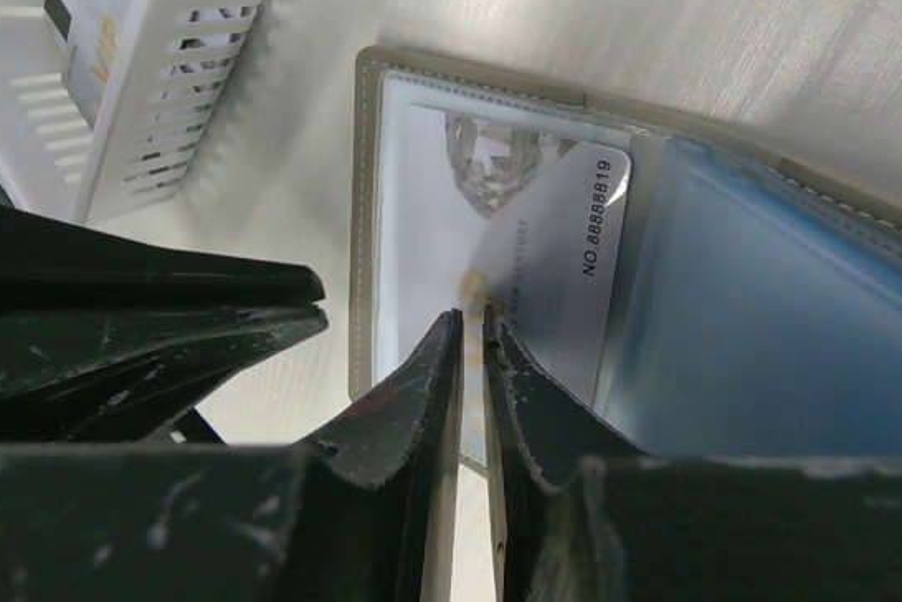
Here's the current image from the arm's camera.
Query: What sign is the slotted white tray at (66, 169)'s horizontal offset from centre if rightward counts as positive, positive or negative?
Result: Negative.
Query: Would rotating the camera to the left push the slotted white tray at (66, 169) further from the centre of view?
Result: No.
